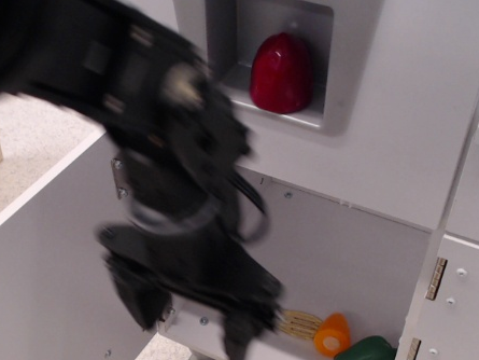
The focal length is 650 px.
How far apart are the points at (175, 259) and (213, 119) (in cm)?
8.3
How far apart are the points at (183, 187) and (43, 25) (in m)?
0.114
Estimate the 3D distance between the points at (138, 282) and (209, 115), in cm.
12.9
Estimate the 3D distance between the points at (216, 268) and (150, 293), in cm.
5.7
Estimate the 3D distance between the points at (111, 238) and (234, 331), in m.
0.078
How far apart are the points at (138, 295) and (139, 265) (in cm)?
1.6
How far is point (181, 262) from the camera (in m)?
0.301
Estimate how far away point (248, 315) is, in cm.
31.6
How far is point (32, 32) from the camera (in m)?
0.150
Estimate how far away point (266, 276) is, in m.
0.312
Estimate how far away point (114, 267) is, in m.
0.341
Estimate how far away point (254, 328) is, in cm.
31.9
